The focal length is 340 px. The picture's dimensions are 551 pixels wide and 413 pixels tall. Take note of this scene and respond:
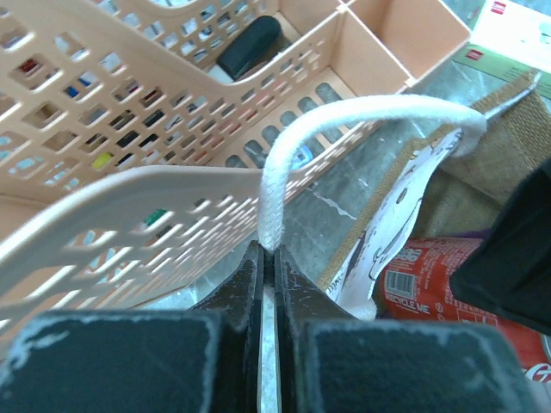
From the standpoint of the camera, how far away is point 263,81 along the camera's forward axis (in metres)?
0.29

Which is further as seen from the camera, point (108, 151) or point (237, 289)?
point (108, 151)

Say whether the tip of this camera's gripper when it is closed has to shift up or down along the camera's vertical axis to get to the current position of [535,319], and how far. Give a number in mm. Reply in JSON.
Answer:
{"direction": "down", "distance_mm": 21}

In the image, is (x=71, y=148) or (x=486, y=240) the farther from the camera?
(x=71, y=148)

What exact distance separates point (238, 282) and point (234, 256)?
0.730 feet

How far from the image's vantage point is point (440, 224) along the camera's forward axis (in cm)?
32.8

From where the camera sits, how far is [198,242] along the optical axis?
184mm

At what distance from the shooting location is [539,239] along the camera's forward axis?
0.12 meters

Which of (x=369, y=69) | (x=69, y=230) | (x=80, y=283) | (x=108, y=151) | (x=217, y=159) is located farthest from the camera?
(x=217, y=159)

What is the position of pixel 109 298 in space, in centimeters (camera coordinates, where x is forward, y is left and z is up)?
(14.1, 7.0, -3.8)

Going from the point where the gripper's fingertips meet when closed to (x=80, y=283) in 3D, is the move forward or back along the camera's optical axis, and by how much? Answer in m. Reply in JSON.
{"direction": "back", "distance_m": 0.050}

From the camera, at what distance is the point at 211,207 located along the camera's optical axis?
0.449ft

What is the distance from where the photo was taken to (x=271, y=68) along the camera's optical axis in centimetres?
26.1

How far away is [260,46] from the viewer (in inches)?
11.38

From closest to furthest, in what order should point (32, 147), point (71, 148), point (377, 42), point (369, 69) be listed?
point (32, 147) → point (71, 148) → point (377, 42) → point (369, 69)

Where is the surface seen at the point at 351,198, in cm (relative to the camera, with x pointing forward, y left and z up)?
(33.4, -7.6, 1.0)

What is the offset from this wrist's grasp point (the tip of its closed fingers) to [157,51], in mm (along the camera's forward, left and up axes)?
(12, 58, 95)

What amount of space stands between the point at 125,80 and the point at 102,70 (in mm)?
27

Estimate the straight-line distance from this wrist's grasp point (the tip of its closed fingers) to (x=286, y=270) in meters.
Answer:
0.03

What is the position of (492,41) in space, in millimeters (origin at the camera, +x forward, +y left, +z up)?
(316, -206, 158)

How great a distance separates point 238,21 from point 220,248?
0.22 metres

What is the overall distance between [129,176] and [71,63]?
0.322 ft

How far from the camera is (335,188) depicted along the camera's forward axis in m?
0.34

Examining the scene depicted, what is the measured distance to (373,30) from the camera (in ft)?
1.12

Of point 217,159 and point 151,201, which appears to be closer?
point 151,201

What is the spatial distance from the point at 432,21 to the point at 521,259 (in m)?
0.23

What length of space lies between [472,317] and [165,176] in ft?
0.54
